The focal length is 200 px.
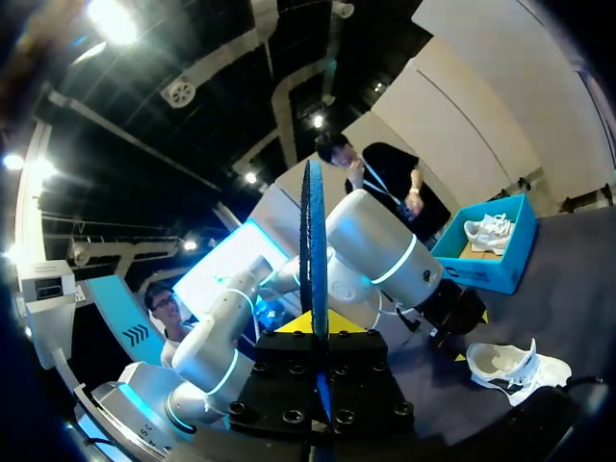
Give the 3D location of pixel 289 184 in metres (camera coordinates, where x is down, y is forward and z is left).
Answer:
(-0.497, 1.865, 0.311)

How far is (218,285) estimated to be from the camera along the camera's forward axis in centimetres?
160.5

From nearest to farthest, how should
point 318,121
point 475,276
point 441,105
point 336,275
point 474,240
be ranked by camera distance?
point 336,275, point 475,276, point 474,240, point 441,105, point 318,121

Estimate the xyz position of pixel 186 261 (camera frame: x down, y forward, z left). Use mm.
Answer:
(800, 5484, 4404)

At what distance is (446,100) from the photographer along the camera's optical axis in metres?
1.494

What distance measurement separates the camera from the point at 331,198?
195.1 cm

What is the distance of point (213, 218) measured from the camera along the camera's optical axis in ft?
18.725

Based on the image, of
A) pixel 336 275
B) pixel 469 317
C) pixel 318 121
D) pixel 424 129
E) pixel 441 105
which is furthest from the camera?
pixel 318 121

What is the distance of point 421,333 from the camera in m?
0.612

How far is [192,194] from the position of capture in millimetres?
4677

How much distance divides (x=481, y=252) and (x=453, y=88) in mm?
1920

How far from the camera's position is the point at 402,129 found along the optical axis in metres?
2.003

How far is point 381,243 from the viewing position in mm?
258

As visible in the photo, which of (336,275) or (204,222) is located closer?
(336,275)

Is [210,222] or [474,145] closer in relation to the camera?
[474,145]

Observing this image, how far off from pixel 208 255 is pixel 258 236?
52.4cm

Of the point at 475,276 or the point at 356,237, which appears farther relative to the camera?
the point at 475,276

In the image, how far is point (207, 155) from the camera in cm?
412.7

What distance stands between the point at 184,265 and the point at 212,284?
5237 millimetres

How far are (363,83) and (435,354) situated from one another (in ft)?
18.606

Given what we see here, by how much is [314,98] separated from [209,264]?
486.5cm

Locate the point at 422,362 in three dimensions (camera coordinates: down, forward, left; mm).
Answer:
(398, 494, -317)

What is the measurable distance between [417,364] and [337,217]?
570 mm
